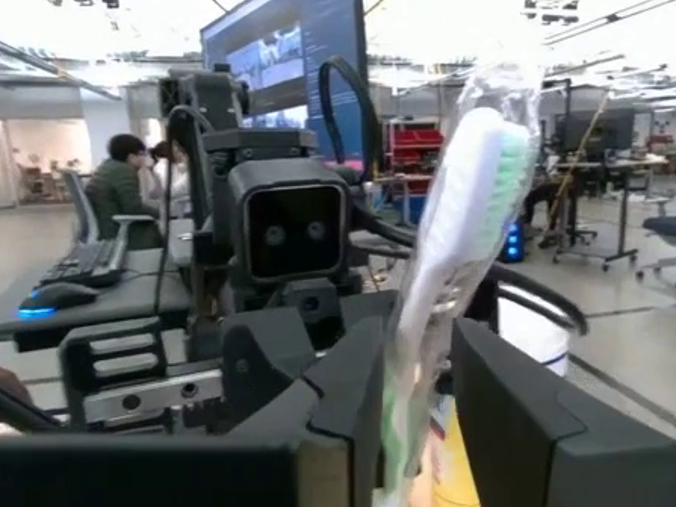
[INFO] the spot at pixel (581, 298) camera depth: 3.556 metres
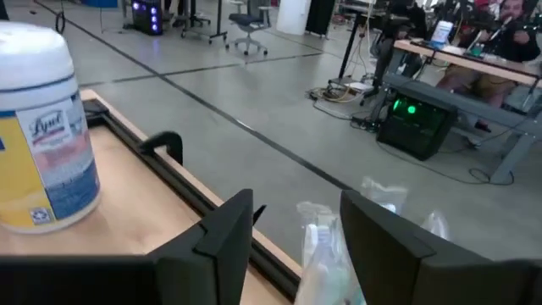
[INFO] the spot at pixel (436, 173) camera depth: 2.278 metres
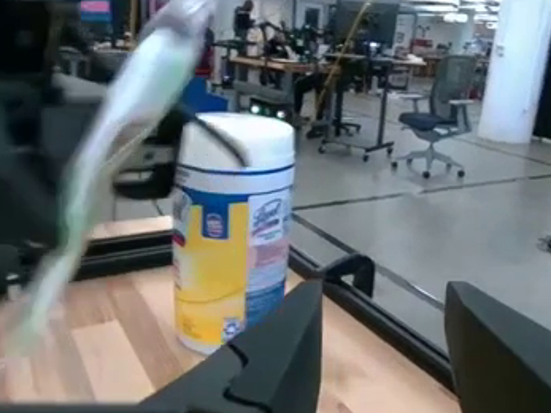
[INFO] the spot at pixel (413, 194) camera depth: 3.944 metres
